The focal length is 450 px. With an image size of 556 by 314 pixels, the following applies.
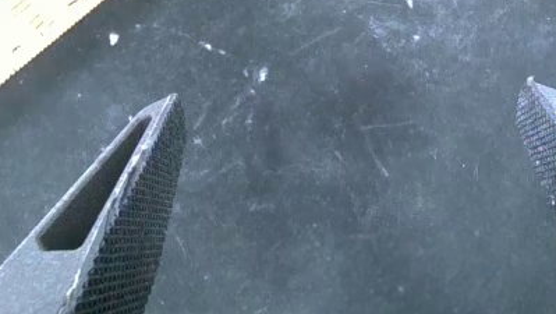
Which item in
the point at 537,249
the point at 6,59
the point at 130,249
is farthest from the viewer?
the point at 6,59

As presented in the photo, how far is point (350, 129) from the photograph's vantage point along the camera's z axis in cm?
24.9

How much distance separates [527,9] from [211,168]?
0.699ft

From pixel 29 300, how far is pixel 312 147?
18.6cm

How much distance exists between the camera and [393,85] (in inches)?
9.94

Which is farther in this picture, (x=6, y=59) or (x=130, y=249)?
(x=6, y=59)

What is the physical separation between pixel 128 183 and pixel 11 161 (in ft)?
0.646

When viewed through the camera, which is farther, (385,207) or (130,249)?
(385,207)

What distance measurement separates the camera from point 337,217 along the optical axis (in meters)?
0.239

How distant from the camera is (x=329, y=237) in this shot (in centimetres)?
23.7

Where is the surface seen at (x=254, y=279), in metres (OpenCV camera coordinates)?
(-0.011, 0.061, 0.234)

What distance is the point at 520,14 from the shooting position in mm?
259

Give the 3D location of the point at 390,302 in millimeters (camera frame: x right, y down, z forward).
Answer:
(57, 72, 229)

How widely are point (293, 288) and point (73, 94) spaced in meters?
0.162

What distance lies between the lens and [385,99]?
0.251 m

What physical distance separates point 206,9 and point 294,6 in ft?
0.173

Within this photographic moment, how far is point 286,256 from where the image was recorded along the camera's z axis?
0.236 meters

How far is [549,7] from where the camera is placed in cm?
25.9

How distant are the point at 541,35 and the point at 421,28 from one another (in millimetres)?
74

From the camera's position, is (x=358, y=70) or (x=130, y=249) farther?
(x=358, y=70)

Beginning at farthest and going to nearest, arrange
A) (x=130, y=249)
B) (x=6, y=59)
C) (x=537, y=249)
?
(x=6, y=59)
(x=537, y=249)
(x=130, y=249)

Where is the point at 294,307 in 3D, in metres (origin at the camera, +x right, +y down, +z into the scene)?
(0.009, 0.074, 0.231)

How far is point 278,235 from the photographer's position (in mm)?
238
